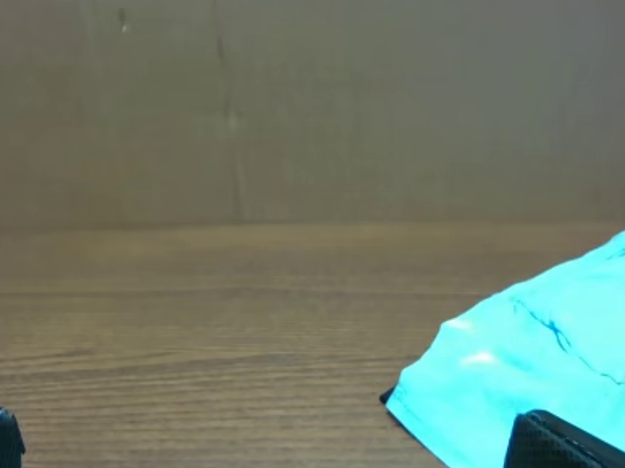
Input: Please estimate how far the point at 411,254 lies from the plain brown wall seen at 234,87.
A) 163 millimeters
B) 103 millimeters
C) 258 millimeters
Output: C
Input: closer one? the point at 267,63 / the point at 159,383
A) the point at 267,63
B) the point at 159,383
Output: B
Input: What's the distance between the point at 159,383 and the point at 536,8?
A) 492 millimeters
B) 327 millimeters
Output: A
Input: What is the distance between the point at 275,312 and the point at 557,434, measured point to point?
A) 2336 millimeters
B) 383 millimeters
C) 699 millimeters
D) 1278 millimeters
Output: B
